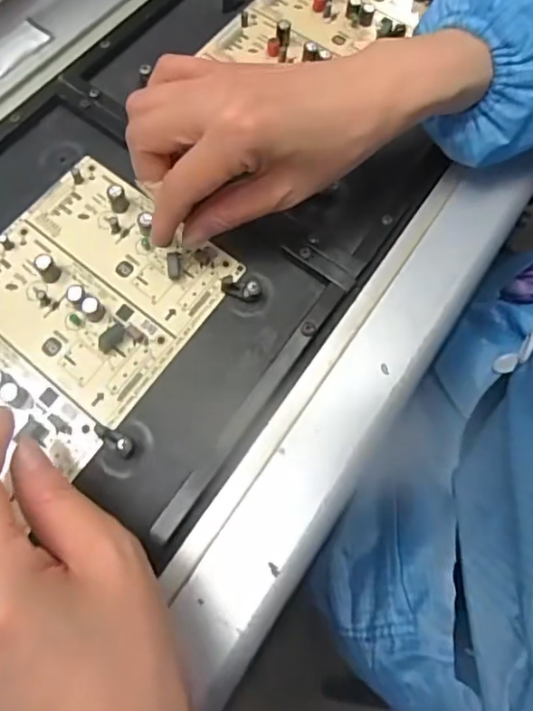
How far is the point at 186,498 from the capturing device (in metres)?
0.297

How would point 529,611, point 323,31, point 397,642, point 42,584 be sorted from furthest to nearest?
point 397,642 > point 323,31 > point 529,611 > point 42,584

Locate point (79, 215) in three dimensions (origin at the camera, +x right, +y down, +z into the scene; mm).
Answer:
(-113, -85, 331)

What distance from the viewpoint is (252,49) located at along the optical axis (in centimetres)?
37.4

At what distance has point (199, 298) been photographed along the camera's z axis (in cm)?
32.5

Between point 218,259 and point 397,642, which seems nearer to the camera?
point 218,259

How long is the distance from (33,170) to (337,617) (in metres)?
0.398

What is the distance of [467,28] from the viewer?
27.1 cm

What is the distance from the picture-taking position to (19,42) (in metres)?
0.344

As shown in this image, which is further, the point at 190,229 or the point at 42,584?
the point at 190,229

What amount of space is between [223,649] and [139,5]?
0.391 meters

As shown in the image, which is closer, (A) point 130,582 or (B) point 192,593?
(A) point 130,582

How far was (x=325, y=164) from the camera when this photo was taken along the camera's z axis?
260mm

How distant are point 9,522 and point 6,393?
4.19 inches

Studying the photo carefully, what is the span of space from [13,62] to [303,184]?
23.0 centimetres

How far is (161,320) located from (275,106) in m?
0.135

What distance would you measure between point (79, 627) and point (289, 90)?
0.217 metres

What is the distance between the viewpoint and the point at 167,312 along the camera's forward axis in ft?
1.054

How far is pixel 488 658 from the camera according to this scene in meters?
0.294

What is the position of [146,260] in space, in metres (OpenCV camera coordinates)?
(-0.070, -0.057, 0.327)

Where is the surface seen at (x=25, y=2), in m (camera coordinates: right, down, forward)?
(-0.169, -0.246, 0.349)

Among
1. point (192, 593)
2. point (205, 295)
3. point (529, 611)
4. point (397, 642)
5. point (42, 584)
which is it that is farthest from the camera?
point (397, 642)

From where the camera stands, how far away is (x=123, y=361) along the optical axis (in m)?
0.313
